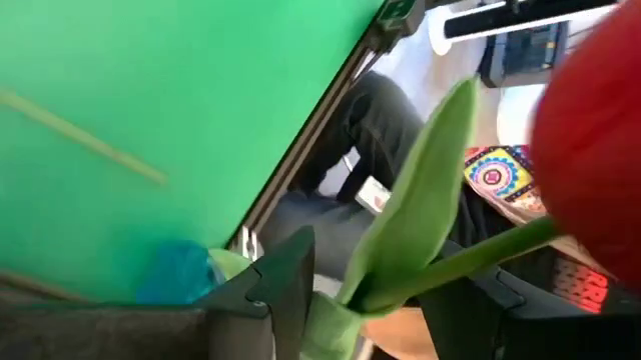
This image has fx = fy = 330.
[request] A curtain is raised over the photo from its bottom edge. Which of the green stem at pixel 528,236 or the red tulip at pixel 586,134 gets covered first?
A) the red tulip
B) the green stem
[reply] B
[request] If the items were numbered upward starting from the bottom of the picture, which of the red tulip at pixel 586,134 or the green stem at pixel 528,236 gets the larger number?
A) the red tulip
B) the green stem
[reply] A
